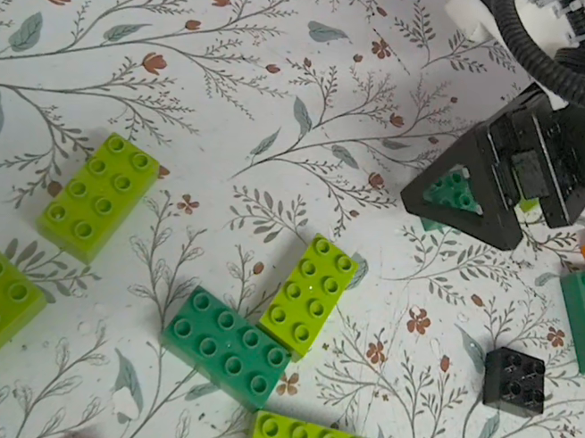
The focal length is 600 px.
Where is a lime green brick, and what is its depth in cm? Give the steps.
Pixel: (97, 199)
Edges: (74, 178), (124, 218)
Size in pixels = √((124 - 74)² + (218 - 178)²) = 64 px
Physical size ≈ 3.3 cm
Distance = focal length · physical size / size in pixels = 600 · 3.3 / 64 = 30.9 cm
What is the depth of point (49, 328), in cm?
31.1
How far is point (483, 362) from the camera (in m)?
0.390
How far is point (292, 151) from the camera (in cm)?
40.4
